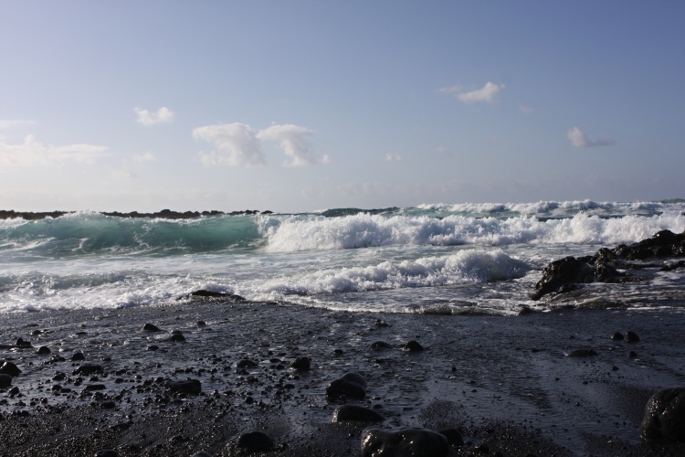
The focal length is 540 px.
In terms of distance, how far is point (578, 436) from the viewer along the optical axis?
3.45 m

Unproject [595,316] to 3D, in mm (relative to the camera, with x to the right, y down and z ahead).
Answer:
(3614, 1261, 7691)

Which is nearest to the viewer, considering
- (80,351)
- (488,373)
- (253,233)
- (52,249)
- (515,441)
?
(515,441)

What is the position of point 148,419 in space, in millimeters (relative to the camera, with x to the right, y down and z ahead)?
(-1427, 1407, 3953)

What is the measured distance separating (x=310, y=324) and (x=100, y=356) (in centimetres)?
275

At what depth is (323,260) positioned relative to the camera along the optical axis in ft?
53.8

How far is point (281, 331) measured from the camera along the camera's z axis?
7211mm

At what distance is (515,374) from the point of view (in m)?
4.88

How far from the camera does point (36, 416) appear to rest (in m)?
4.07

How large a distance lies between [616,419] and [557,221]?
2326 cm

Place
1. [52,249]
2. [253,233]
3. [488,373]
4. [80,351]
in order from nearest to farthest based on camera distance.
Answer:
1. [488,373]
2. [80,351]
3. [52,249]
4. [253,233]

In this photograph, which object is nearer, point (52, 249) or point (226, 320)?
point (226, 320)

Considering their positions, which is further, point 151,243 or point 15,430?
point 151,243

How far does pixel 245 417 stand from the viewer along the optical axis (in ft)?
13.0

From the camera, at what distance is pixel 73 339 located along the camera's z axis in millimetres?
6945

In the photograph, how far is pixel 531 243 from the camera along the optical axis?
21.2 metres

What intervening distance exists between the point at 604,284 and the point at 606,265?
3.14ft

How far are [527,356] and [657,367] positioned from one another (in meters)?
1.15

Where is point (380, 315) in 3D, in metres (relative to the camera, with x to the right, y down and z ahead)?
(0.58, 1.34, 8.27)

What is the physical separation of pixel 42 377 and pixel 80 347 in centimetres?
127

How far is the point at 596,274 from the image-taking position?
1034 centimetres

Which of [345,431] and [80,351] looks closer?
[345,431]

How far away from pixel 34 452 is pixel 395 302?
6.65m
